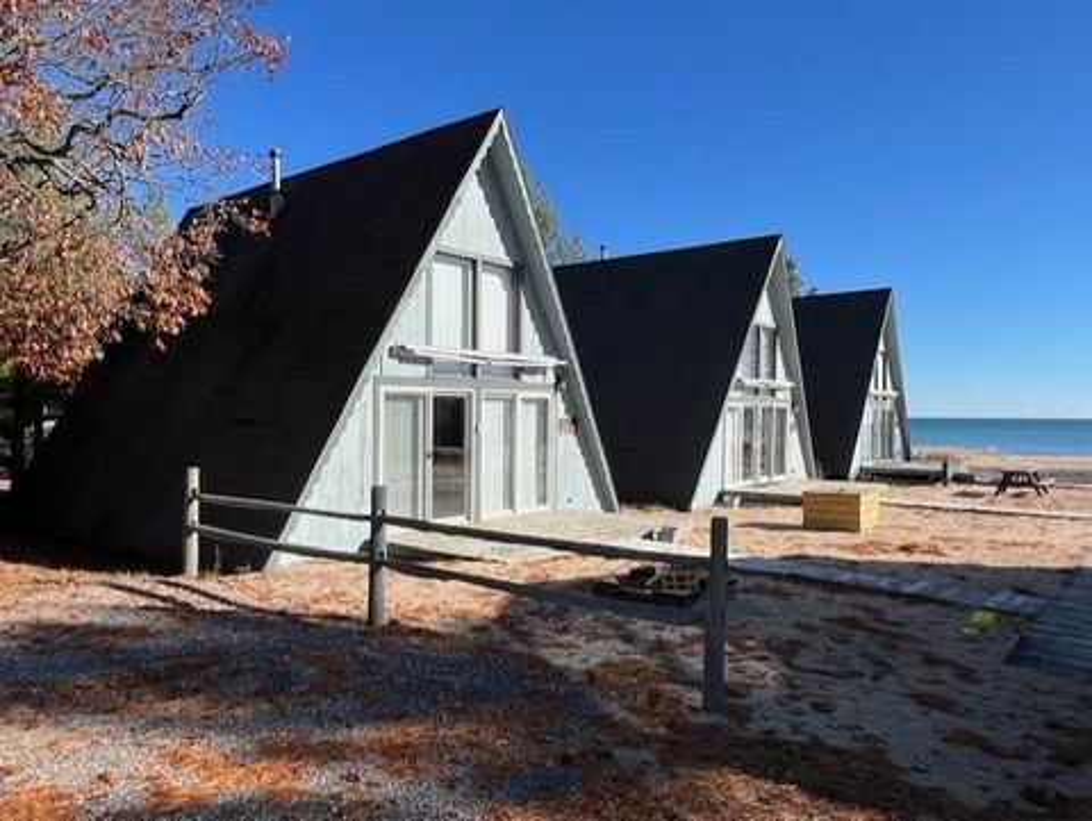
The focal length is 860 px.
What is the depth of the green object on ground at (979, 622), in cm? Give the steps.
Endpoints: (965, 622), (997, 622)
Actual span ≈ 31.2 cm
Apparent span = 997 - 965 = 32 px
Distance = focal length × actual span / apparent span = 860 × 31.2 / 32 = 838.5 cm
